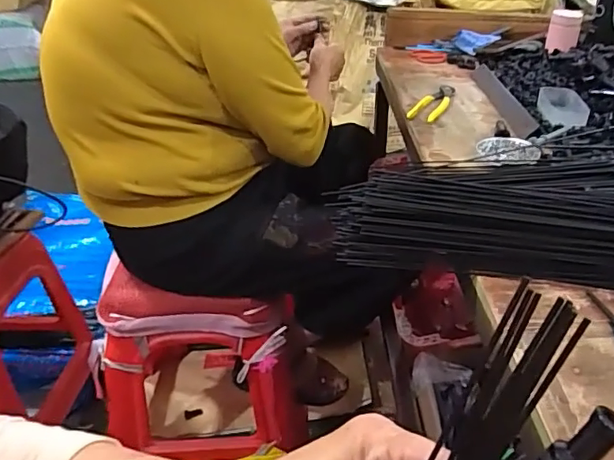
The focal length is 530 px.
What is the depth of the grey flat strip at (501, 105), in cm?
97.6
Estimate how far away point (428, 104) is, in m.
0.937
